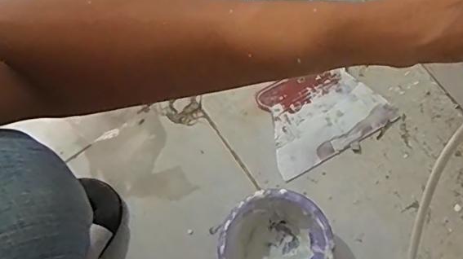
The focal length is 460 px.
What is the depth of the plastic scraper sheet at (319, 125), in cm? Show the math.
Edge pixels: (280, 174), (395, 107)
Physical size ≈ 17.8 cm
Size in the image = sqrt((395 - 280)^2 + (174 - 107)^2) = 133 px
Depth = focal length * physical size / size in the image = 460 * 17.8 / 133 = 61.6 cm
